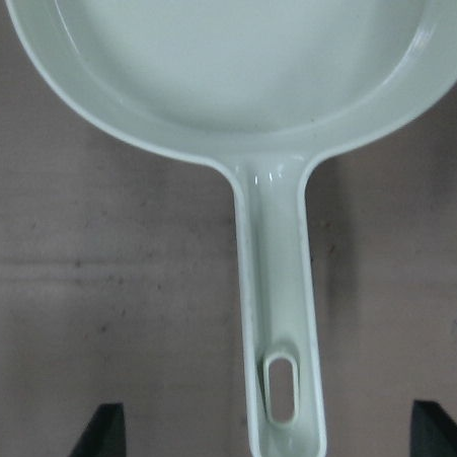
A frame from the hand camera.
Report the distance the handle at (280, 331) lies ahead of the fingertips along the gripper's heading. 0.039 m
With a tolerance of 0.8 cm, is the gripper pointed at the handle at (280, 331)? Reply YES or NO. NO
